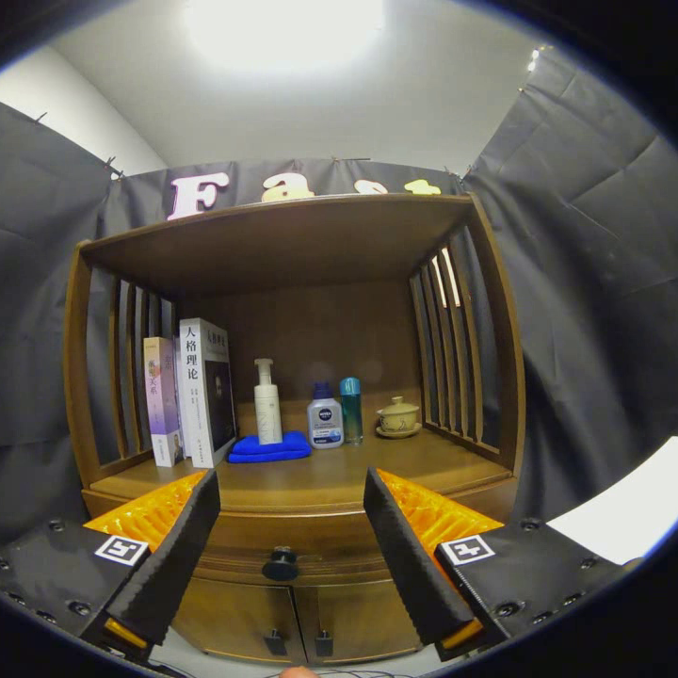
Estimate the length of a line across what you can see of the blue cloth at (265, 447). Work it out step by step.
Physical span ≈ 12.8 cm
Opposite edges: (231, 451), (308, 443)
Span in the image = √((308 − 231)² + (451 − 443)²) = 77 px
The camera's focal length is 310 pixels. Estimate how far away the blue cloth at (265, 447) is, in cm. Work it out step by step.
Depth = focal length × physical span ÷ span in the image = 310 × 12.8 ÷ 77 = 51.5 cm
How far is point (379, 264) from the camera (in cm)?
55.0
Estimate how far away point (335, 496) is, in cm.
31.6
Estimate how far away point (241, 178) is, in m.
1.551
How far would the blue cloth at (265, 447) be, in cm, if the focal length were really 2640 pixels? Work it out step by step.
Depth = focal length × physical span ÷ span in the image = 2640 × 12.8 ÷ 77 = 438.9 cm
